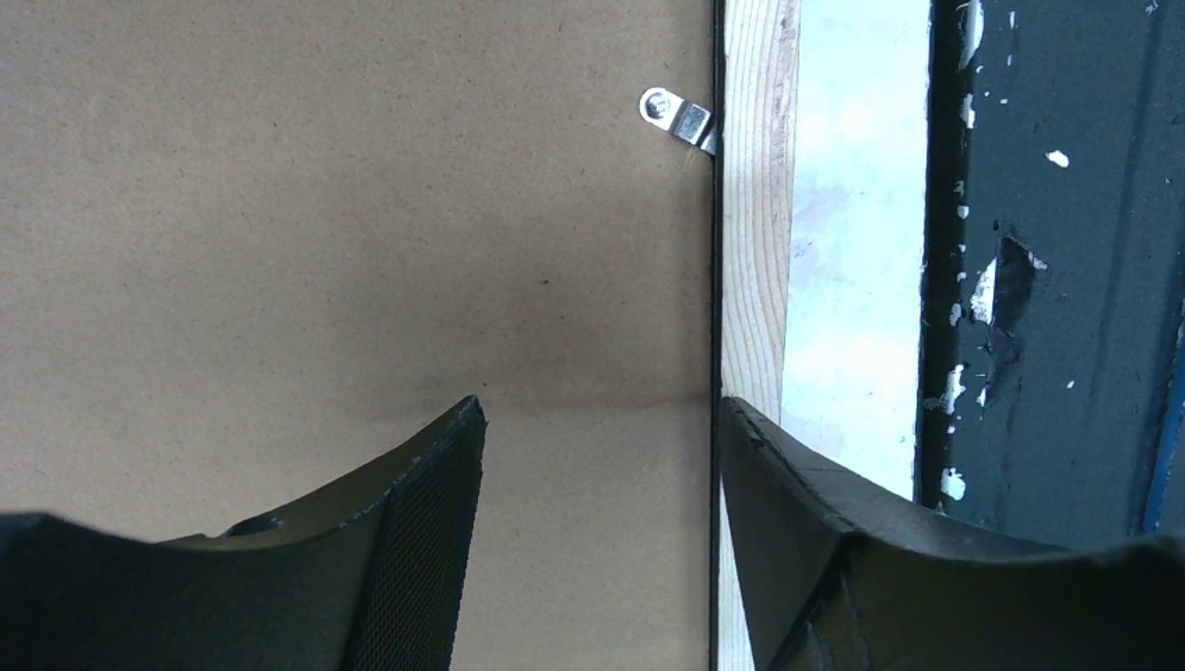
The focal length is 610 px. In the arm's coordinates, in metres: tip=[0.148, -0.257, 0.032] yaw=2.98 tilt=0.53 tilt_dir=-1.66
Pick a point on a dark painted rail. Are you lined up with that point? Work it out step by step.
Dark painted rail: at (1062, 280)
Going straight down, the gripper lands at: (605, 382)
Offset right in the picture ≈ 0.121 m
Offset up in the picture ≈ 0.030 m
Picture right, in the arm's axes = (cos(yaw), sin(yaw)) = (cos(2.98), sin(2.98)) = (-0.987, 0.161)
Picture up, in the arm's axes = (-sin(yaw), cos(yaw)) = (-0.161, -0.987)
Move = offset right · picture right + offset up · picture up = 0.121 · (-0.987, 0.161) + 0.030 · (-0.161, -0.987) = (-0.124, -0.010) m
Goal = tip + move = (0.148, -0.257) + (-0.124, -0.010) = (0.024, -0.267) m
Length of the move = √((-0.124)² + (-0.010)²) = 0.124 m
Lined up (within 0.02 m)? 0.124 ≥ 0.02, so no
